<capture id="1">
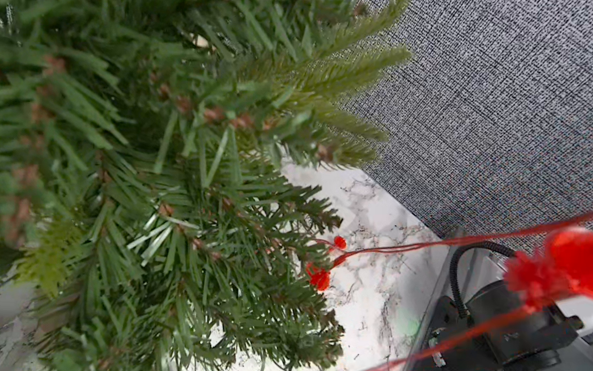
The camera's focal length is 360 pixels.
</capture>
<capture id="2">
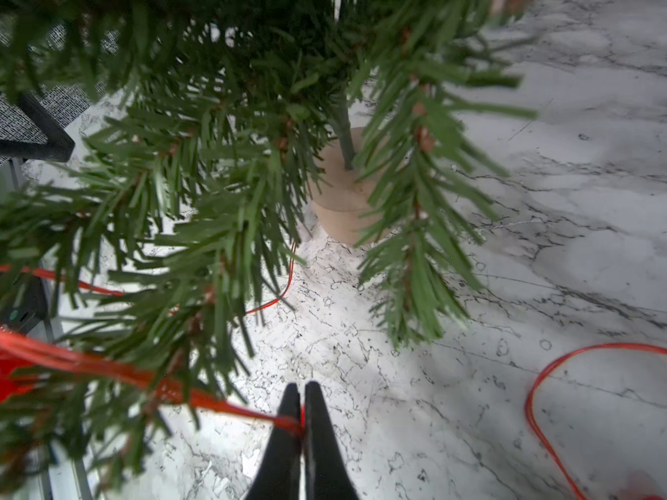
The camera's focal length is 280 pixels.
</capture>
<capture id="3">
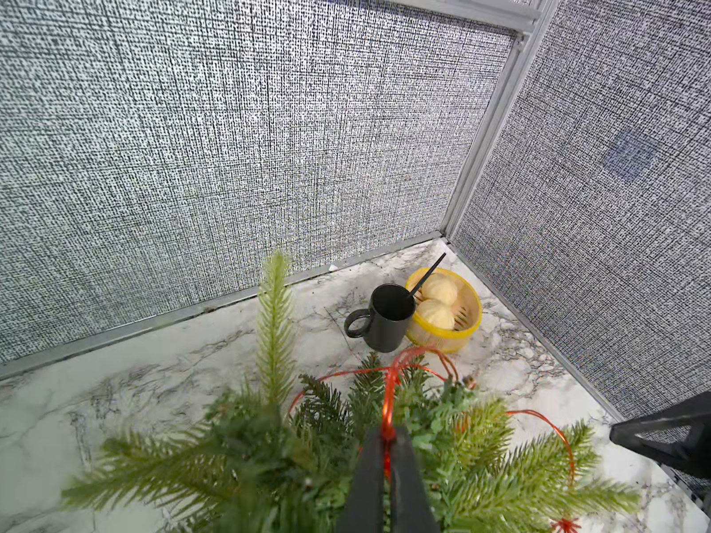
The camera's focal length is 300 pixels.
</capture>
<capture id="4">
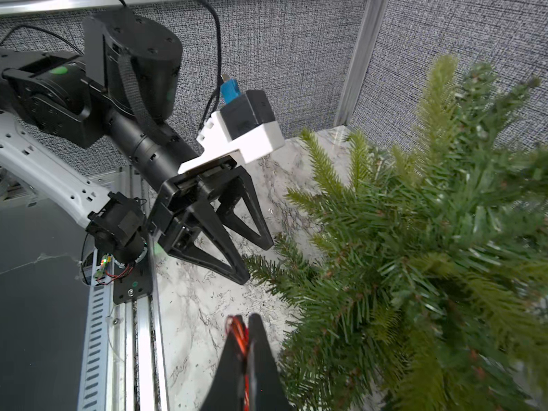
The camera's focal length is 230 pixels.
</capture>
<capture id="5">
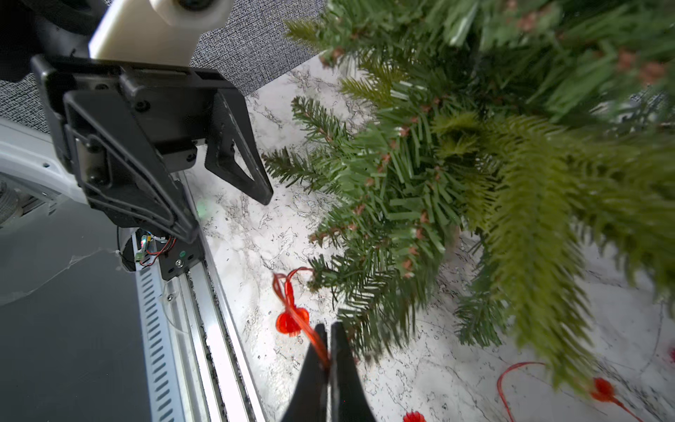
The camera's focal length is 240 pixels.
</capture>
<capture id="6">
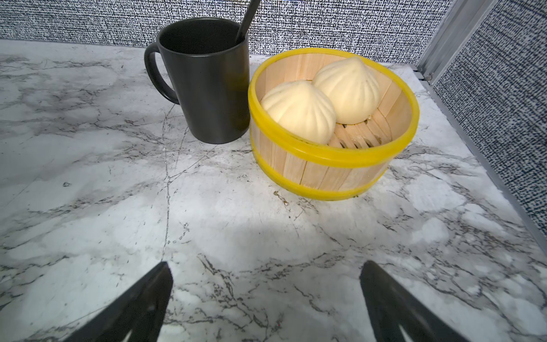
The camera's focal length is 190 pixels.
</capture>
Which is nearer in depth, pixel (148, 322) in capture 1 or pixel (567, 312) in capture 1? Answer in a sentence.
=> Pretty sure it's pixel (148, 322) in capture 1.
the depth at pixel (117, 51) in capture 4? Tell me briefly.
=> 15.4 cm from the camera.
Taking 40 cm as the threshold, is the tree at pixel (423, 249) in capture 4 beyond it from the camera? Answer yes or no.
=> No.
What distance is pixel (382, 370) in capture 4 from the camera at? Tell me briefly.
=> Close to 20.0 cm.
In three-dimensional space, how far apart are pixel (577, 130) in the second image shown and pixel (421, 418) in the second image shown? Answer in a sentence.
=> That's roughly 23.9 cm.
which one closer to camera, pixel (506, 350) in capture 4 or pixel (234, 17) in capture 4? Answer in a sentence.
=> It's pixel (506, 350) in capture 4.
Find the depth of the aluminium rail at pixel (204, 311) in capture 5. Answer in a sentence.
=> The depth is 36.0 cm.
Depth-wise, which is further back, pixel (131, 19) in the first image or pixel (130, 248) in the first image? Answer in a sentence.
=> My answer is pixel (130, 248) in the first image.
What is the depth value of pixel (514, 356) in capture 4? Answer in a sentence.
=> The depth is 14.3 cm.
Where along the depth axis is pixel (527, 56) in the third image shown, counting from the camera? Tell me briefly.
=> Somewhere near 57.7 cm.
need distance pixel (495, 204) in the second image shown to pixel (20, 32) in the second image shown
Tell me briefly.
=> ~26.0 cm
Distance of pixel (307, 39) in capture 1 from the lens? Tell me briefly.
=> 10.8 cm or so.
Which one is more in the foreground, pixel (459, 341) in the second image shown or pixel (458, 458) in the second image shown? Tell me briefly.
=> Going with pixel (458, 458) in the second image shown.
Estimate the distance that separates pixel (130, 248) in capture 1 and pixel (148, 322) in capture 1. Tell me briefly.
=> Close to 2.8 cm.
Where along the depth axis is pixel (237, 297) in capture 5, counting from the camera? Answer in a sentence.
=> I'd estimate 36.0 cm.
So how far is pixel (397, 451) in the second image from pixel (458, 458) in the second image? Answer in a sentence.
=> I get 3.2 cm.
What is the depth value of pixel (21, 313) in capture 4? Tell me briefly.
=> Somewhere near 38.7 cm.
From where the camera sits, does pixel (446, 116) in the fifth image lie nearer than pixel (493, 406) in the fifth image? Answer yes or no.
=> Yes.
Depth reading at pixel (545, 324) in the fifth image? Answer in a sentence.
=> Its depth is about 7.4 cm.
